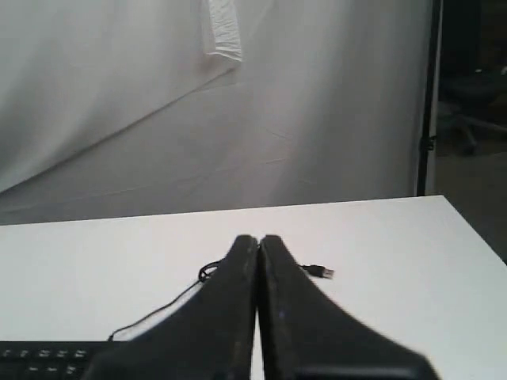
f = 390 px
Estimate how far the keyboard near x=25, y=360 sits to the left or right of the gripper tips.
left: 214 millimetres
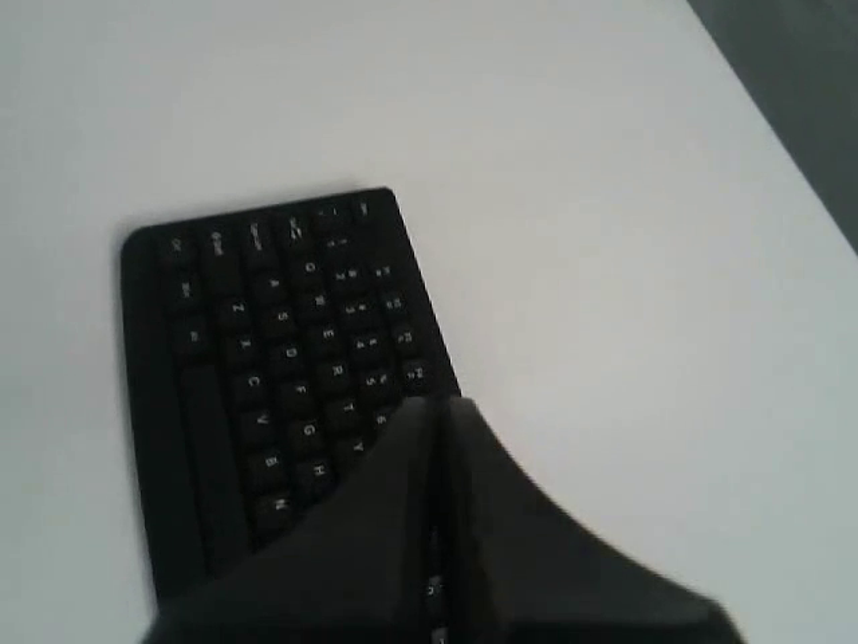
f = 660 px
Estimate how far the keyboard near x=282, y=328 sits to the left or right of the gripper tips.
left: 69 millimetres
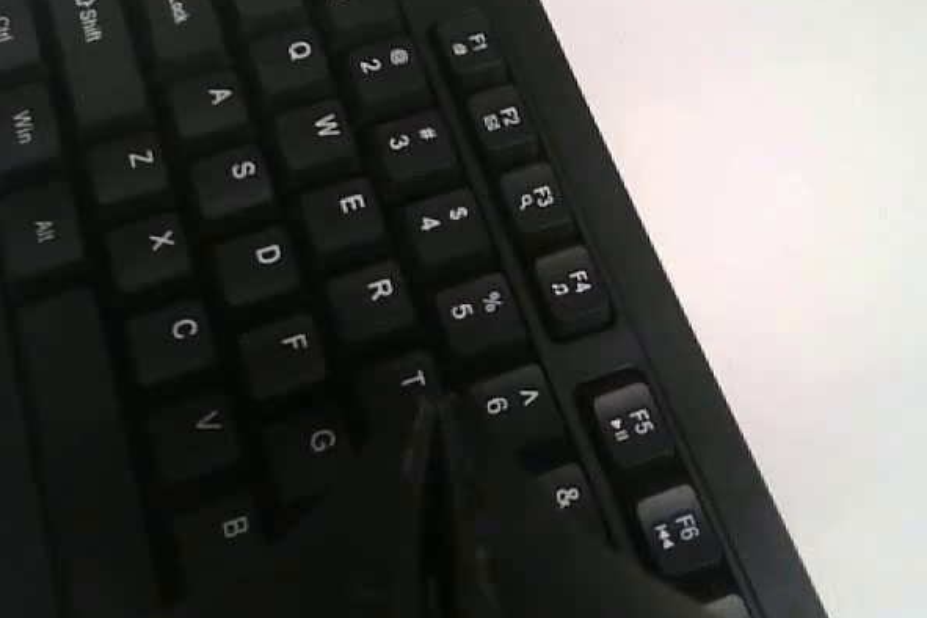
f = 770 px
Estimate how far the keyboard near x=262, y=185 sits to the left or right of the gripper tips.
left: 33 millimetres
